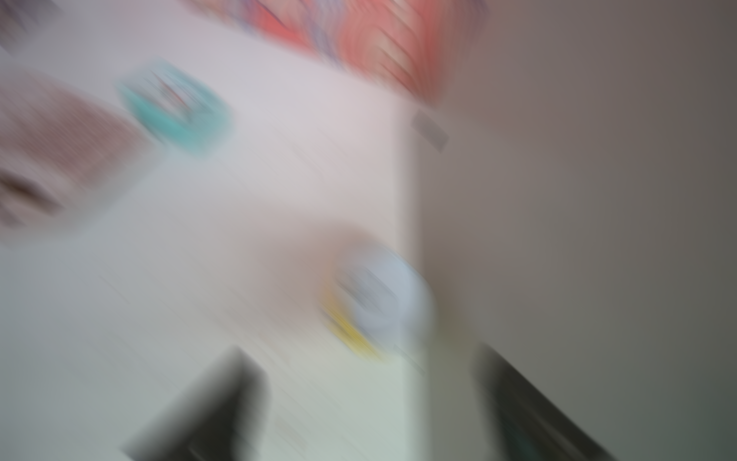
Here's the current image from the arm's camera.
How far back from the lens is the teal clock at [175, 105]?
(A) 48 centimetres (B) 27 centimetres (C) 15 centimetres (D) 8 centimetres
B
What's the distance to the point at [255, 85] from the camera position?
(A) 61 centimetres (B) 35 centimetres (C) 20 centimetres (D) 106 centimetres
B
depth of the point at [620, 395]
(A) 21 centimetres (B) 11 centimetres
B
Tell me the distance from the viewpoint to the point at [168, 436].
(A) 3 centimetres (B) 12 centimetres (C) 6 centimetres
C
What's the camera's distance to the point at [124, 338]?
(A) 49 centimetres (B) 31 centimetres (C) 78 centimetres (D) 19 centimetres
D
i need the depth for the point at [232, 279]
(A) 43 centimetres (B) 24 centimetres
B
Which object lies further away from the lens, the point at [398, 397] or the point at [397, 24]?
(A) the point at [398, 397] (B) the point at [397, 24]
B
